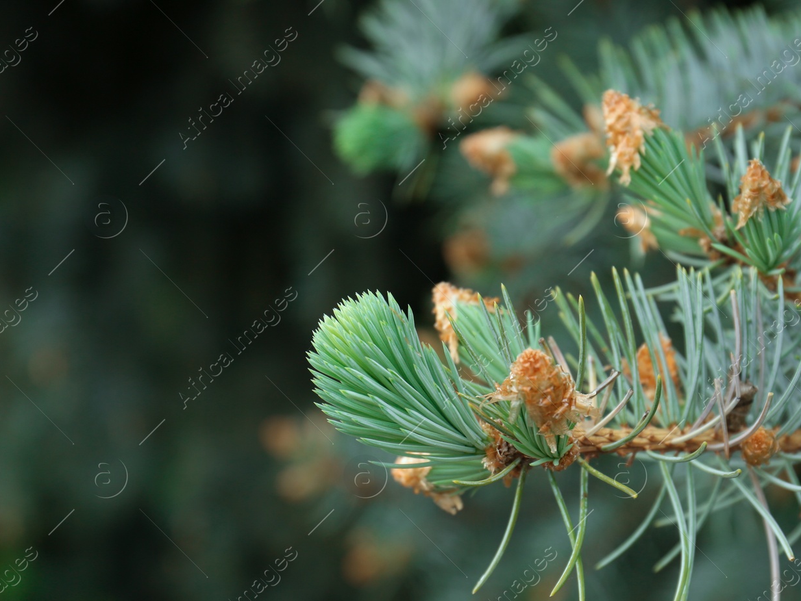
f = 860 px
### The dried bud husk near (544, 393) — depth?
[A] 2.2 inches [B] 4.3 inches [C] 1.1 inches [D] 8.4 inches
B

